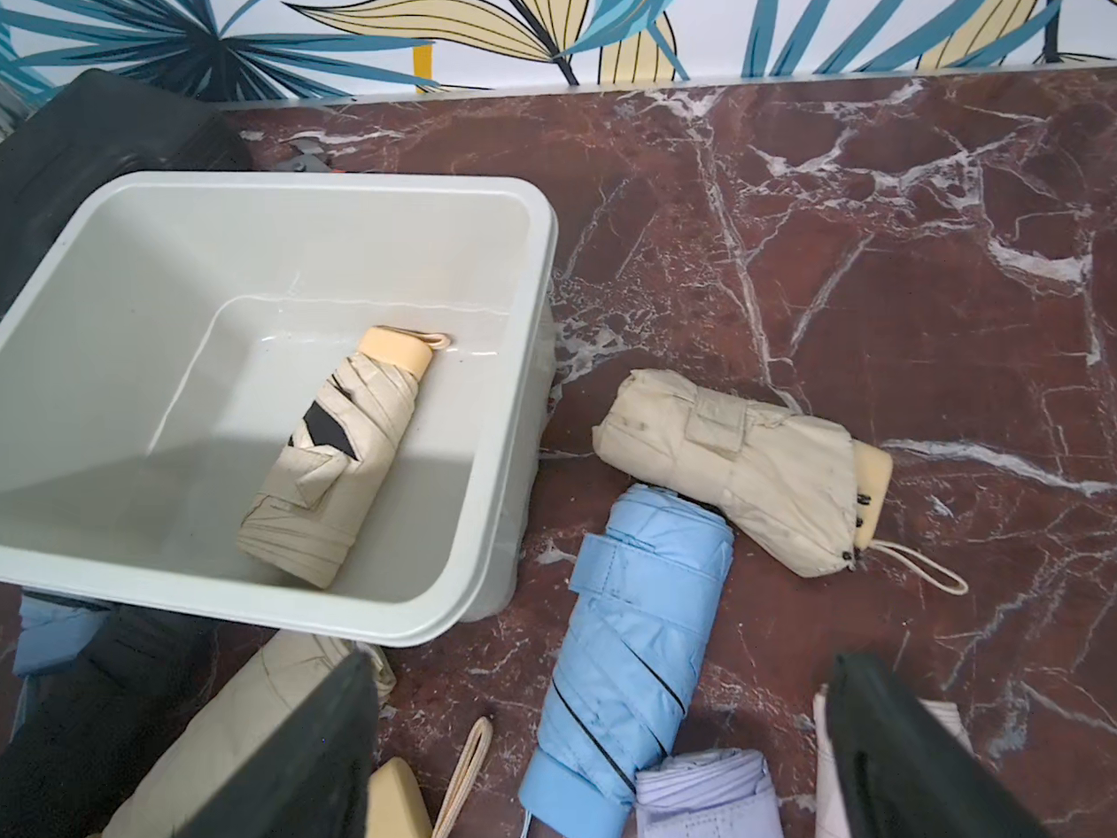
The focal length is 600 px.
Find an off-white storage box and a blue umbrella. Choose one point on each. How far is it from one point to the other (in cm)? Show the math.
Off-white storage box: pixel (79, 478), depth ≈ 35.0 cm
Blue umbrella: pixel (651, 571), depth ≈ 32.0 cm
Difference in the image plane ≈ 33.6 cm
Depth difference = 35.0 - 32.0 = 3.0 cm
Distance = √(difference in the image plane² + depth difference²) = √(33.6² + 3.0²) = 33.7 cm
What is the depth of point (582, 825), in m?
0.29
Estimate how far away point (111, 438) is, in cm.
36.8
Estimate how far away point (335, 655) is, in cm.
31.4
